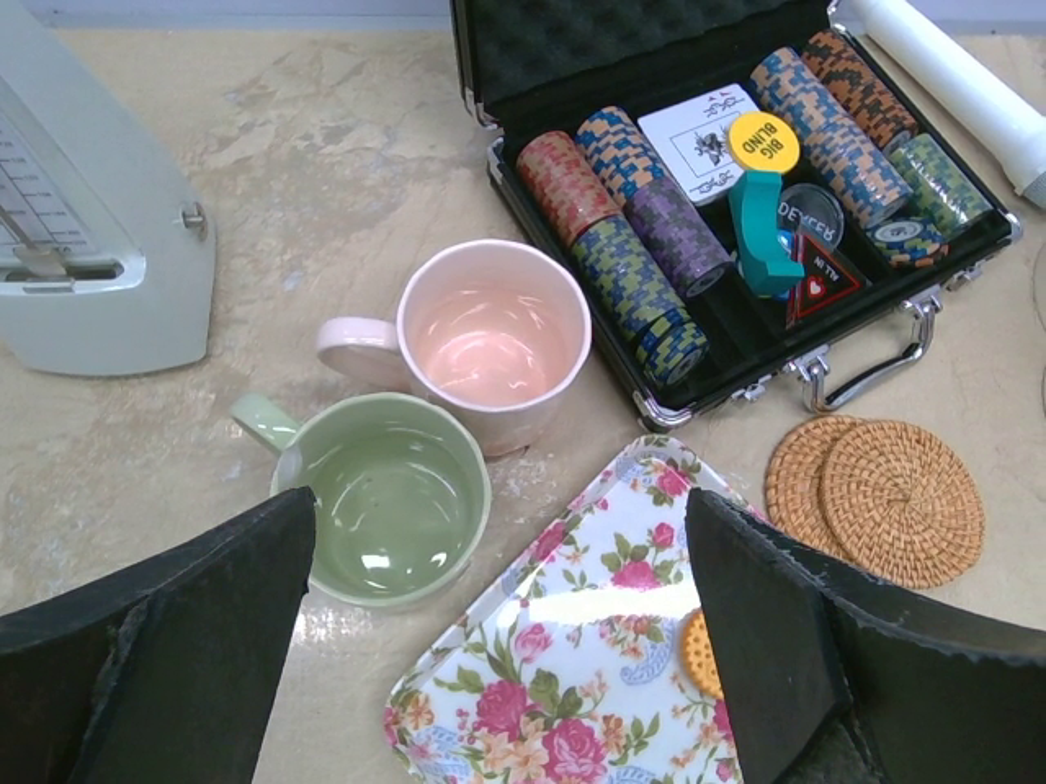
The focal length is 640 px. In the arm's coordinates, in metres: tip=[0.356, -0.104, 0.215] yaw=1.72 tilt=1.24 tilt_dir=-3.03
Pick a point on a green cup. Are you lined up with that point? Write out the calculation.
Green cup: at (394, 472)
Where the gripper would land if lowered straight down: (475, 590)
Gap right in the picture ≈ -0.045 m
Gap up in the picture ≈ 0.057 m
Picture right, in the arm's axes = (cos(yaw), sin(yaw)) = (cos(1.72), sin(1.72)) = (-0.149, 0.989)
Picture up, in the arm's axes = (-sin(yaw), cos(yaw)) = (-0.989, -0.149)
Move = gap right · picture right + gap up · picture up = -0.045 · (-0.149, 0.989) + 0.057 · (-0.989, -0.149) = (-0.050, -0.053) m
Target = tip + move = (0.356, -0.104) + (-0.050, -0.053) = (0.306, -0.157) m
Length of the move = √((-0.050)² + (-0.053)²) = 0.073 m
Lined up (within 0.02 m)? 0.073 ≥ 0.02, so no
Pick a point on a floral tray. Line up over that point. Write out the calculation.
Floral tray: at (558, 685)
Where the gripper would land if lowered straight down: (475, 590)
Gap right in the picture ≈ 0.043 m
Gap up in the picture ≈ -0.046 m
Picture right, in the arm's axes = (cos(yaw), sin(yaw)) = (cos(1.72), sin(1.72)) = (-0.149, 0.989)
Picture up, in the arm's axes = (-sin(yaw), cos(yaw)) = (-0.989, -0.149)
Move = gap right · picture right + gap up · picture up = 0.043 · (-0.149, 0.989) + (-0.046) · (-0.989, -0.149) = (0.039, 0.049) m
Target = tip + move = (0.356, -0.104) + (0.039, 0.049) = (0.395, -0.055) m
Length of the move = √(0.039² + 0.049²) = 0.063 m
Lined up already (within 0.02 m)? 0.063 ≥ 0.02, so no
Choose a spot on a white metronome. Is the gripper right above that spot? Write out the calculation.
White metronome: at (107, 232)
Where the gripper would land if lowered straight down: (475, 590)
Gap right in the picture ≈ -0.172 m
Gap up in the picture ≈ 0.142 m
Picture right, in the arm's axes = (cos(yaw), sin(yaw)) = (cos(1.72), sin(1.72)) = (-0.149, 0.989)
Picture up, in the arm's axes = (-sin(yaw), cos(yaw)) = (-0.989, -0.149)
Move = gap right · picture right + gap up · picture up = -0.172 · (-0.149, 0.989) + 0.142 · (-0.989, -0.149) = (-0.115, -0.191) m
Target = tip + move = (0.356, -0.104) + (-0.115, -0.191) = (0.241, -0.295) m
Length of the move = √((-0.115)² + (-0.191)²) = 0.223 m
Lined up (within 0.02 m)? 0.223 ≥ 0.02, so no
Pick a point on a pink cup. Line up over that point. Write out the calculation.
Pink cup: at (487, 342)
Where the gripper would land if lowered straight down: (475, 590)
Gap right in the picture ≈ 0.002 m
Gap up in the picture ≈ 0.137 m
Picture right, in the arm's axes = (cos(yaw), sin(yaw)) = (cos(1.72), sin(1.72)) = (-0.149, 0.989)
Picture up, in the arm's axes = (-sin(yaw), cos(yaw)) = (-0.989, -0.149)
Move = gap right · picture right + gap up · picture up = 0.002 · (-0.149, 0.989) + 0.137 · (-0.989, -0.149) = (-0.136, -0.018) m
Target = tip + move = (0.356, -0.104) + (-0.136, -0.018) = (0.220, -0.122) m
Length of the move = √((-0.136)² + (-0.018)²) = 0.137 m
Lined up already (within 0.02 m)? 0.137 ≥ 0.02, so no
